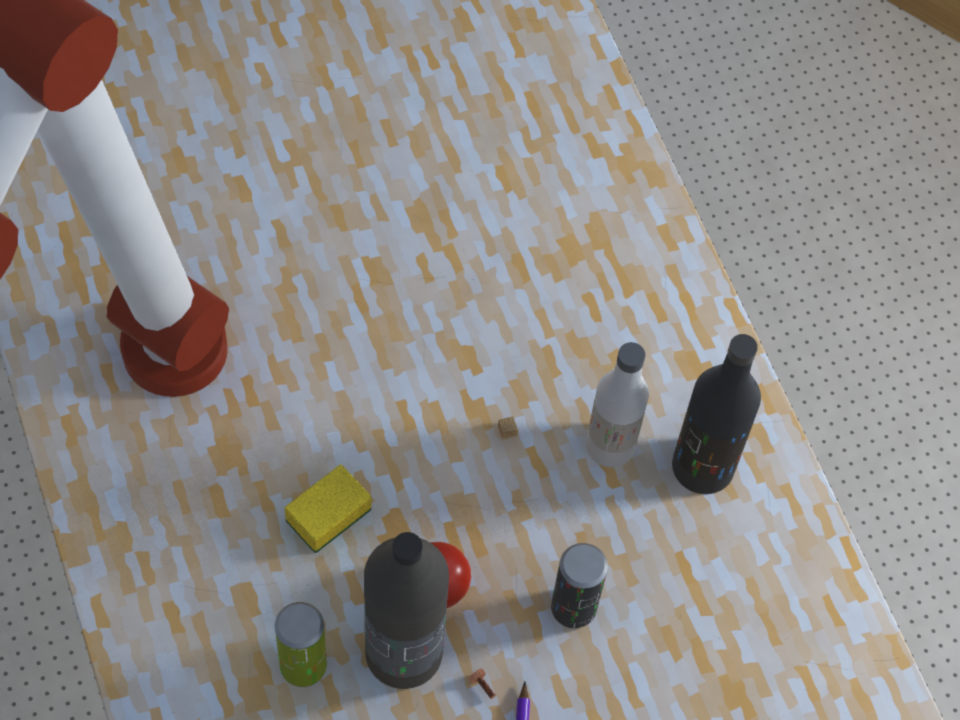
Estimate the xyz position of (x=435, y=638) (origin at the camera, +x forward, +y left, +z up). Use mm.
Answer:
(2167, 48, -299)

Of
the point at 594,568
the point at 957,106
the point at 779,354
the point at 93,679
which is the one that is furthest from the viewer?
the point at 957,106

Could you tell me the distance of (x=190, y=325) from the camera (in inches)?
91.02

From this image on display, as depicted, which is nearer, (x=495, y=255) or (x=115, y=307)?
(x=115, y=307)

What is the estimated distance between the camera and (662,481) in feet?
7.887

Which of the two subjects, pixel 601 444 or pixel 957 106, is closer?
pixel 601 444

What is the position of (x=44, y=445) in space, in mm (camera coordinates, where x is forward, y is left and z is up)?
(2390, 516, -101)

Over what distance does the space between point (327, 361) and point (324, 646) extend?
1.321ft

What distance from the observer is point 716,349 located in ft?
8.173

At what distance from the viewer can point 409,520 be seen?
236.6 cm

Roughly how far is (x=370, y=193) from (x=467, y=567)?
21.58 inches

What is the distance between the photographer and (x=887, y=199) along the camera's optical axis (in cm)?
367.0

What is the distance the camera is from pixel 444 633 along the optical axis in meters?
2.223

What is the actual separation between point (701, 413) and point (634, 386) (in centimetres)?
8.1

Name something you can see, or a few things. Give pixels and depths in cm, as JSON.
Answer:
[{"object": "sponge", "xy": [328, 508], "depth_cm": 232.6}]

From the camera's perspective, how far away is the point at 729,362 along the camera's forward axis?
2167mm

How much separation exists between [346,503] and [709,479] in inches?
16.71

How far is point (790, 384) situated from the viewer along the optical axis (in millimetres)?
3483
